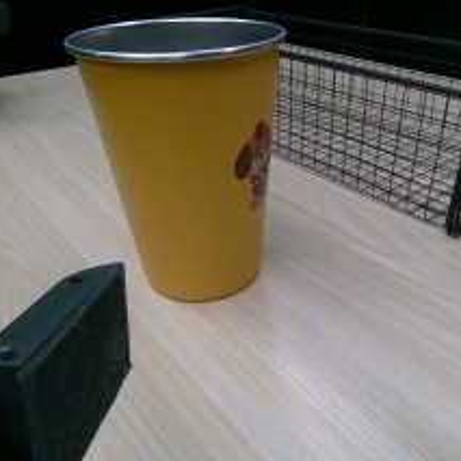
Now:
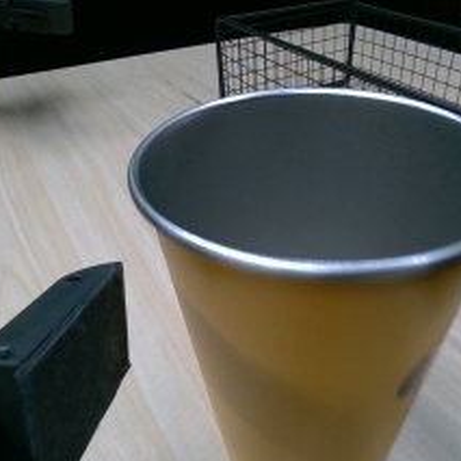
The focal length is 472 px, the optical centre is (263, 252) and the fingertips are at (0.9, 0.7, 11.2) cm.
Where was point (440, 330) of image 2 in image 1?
[259, 111]
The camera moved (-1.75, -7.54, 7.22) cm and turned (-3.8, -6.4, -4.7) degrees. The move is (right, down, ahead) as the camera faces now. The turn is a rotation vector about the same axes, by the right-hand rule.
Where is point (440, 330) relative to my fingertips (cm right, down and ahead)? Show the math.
Match in image 1: (259, 111)
Lens distortion: small
Without the rotation = (259, 111) rotated by (3.8, 6.4, 4.7) degrees = (326, 77)
Shift in y = 77 - 330 = -253 px
Pixels from centre = 77 - 252 = -175 px
Depth = (focal length * move down - pixels from centre * move ahead) / shift = (472 * (-7.54) - (-175) * 7.22) / (-253) = (-3558.88 - (-1263.5)) / (-253) = -2295.38 / (-253) = 9.1 cm
Right of the camera = (x - centre x) * depth / focal length = (440 - 263) * 9.1 / 472 = 3.4 cm
Down from the camera = (y - centre y) * depth / focal length = (330 - 252) * 9.1 / 472 = 1.5 cm
From the fingertips = (right, down, depth) - fingertips = (3.4, 1.5, 9.1) - (0.9, 0.7, 11.2) = (2.5, 0.8, -2.1) cm
Between the fingers? maybe
